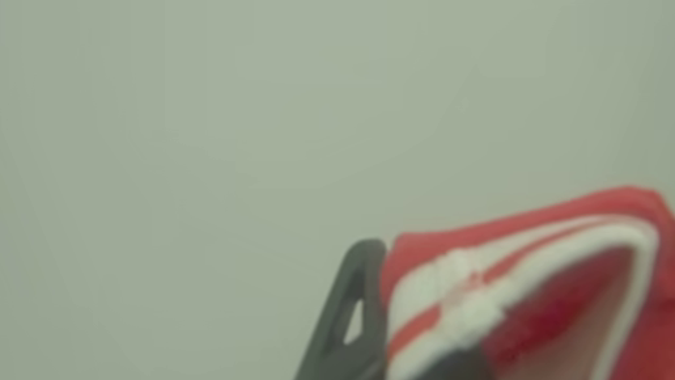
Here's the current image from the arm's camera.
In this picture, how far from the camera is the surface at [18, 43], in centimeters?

Approximately 52.0cm

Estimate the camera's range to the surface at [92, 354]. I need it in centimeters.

Approximately 55.1cm

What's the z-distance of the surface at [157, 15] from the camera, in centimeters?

Approximately 56.5cm

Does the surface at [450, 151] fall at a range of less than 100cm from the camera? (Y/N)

Y

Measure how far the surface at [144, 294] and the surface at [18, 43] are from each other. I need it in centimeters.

Approximately 22.3cm

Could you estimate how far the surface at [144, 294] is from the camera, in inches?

Approximately 22.4in

